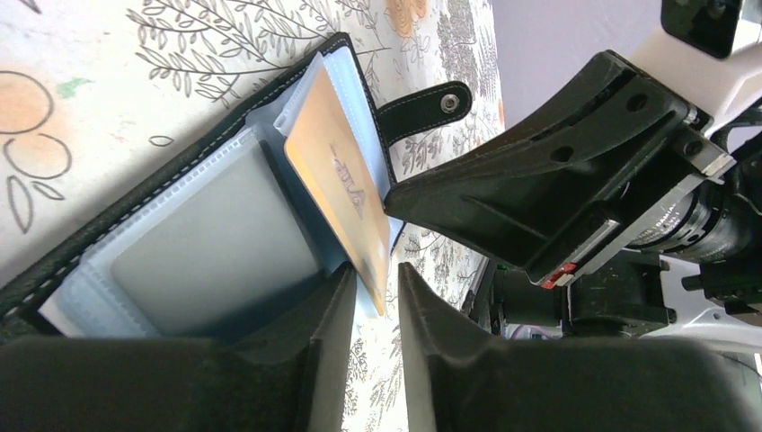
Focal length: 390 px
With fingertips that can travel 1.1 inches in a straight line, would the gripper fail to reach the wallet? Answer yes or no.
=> Yes.
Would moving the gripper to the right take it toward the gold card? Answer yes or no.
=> No.
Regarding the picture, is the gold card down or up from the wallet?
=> Up.
